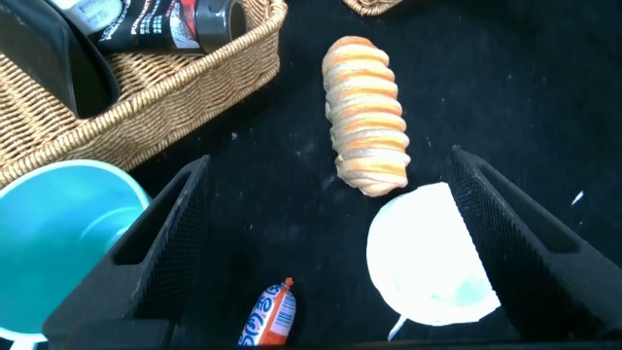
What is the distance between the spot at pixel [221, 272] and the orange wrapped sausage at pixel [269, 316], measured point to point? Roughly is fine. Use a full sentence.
The actual distance between the spot at pixel [221, 272] and the orange wrapped sausage at pixel [269, 316] is close to 5 centimeters.
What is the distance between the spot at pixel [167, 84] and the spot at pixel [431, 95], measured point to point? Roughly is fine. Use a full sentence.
The actual distance between the spot at pixel [167, 84] and the spot at pixel [431, 95] is close to 24 centimeters.
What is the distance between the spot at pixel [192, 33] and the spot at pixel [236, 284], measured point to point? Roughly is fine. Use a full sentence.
The actual distance between the spot at pixel [192, 33] and the spot at pixel [236, 284] is close to 20 centimeters.
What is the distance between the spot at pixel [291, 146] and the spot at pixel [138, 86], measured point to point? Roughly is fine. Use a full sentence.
The actual distance between the spot at pixel [291, 146] and the spot at pixel [138, 86] is close to 14 centimeters.
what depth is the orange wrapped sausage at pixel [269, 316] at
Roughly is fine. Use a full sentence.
From where the picture was taken, the orange wrapped sausage at pixel [269, 316] is about 20 centimeters away.
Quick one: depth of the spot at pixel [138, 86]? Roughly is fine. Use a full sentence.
The depth of the spot at pixel [138, 86] is 27 centimeters.
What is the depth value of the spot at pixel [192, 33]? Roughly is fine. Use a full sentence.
Relative to the camera, the spot at pixel [192, 33] sits at a depth of 25 centimeters.
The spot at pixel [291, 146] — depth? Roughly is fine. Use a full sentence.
The spot at pixel [291, 146] appears at a camera distance of 27 centimeters.
